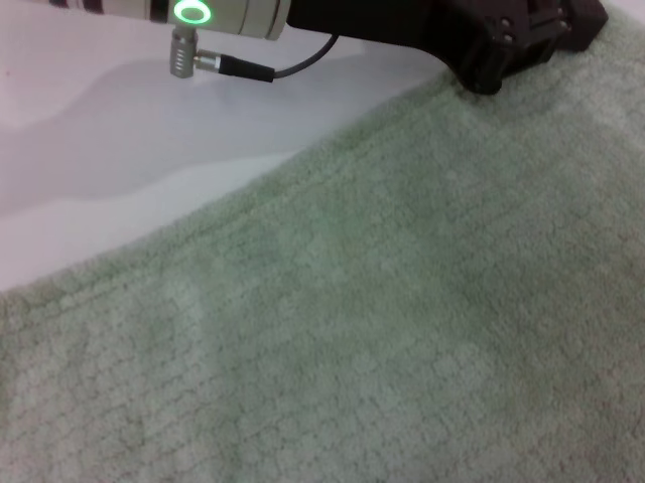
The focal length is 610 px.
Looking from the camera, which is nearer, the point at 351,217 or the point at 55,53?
the point at 351,217

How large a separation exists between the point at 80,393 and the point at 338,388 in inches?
3.96

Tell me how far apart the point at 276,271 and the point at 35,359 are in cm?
10.3

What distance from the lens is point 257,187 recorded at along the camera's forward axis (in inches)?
10.75

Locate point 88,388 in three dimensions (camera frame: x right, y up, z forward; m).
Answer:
(-0.093, -0.056, 0.237)

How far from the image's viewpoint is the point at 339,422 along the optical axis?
0.213m

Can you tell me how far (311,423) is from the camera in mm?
215

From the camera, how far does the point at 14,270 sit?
275 millimetres

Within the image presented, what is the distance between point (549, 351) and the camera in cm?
21.3

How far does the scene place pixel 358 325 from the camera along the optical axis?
23.0 cm

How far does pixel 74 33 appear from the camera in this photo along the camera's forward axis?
358mm

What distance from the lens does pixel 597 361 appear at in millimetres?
209

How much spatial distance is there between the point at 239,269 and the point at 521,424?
122mm

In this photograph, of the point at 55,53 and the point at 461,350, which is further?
the point at 55,53

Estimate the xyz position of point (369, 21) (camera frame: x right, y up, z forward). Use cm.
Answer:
(1.6, 8.8, 24.2)

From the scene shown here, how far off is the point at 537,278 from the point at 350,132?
0.351ft

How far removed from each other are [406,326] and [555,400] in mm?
56

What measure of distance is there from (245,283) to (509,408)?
111 millimetres

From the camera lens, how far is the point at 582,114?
0.262m

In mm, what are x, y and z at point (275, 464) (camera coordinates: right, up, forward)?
(-18, -76, 210)
